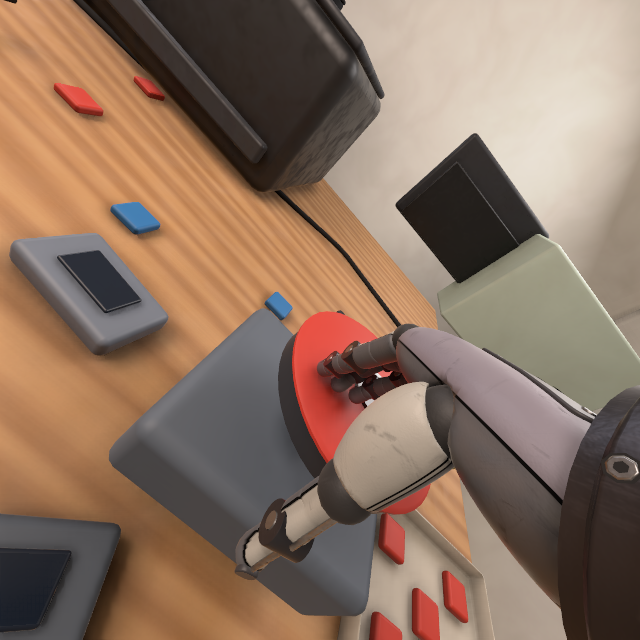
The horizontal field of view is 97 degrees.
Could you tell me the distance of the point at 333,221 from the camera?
1049 mm

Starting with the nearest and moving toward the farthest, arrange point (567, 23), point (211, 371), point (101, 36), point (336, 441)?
point (336, 441) < point (211, 371) < point (101, 36) < point (567, 23)

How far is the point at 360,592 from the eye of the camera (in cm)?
21.0

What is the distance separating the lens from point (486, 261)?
57.61 inches

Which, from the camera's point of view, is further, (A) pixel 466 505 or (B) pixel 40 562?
(A) pixel 466 505

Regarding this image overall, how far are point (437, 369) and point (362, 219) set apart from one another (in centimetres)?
243.0

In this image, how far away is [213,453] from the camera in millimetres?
190

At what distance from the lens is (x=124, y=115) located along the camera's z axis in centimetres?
51.9

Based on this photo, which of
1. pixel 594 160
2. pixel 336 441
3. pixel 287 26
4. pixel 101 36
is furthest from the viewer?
pixel 594 160

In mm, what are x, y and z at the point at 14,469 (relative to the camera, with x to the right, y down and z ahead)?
(-222, 109, 205)

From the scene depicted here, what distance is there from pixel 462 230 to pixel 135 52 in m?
1.393

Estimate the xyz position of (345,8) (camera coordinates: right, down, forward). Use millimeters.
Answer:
(161, -1965, 1781)

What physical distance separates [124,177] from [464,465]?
1.838 feet

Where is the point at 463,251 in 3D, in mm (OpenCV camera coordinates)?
(748, -357, 1472)

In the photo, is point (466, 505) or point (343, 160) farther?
point (343, 160)

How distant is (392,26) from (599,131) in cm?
142.2

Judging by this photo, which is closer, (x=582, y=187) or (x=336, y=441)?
(x=336, y=441)

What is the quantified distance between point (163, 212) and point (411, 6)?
2.261 metres

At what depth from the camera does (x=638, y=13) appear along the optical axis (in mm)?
1478

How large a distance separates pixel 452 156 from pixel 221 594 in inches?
63.79

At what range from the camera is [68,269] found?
0.895 ft

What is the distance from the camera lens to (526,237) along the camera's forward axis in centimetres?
137.6

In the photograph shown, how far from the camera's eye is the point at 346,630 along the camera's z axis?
292mm
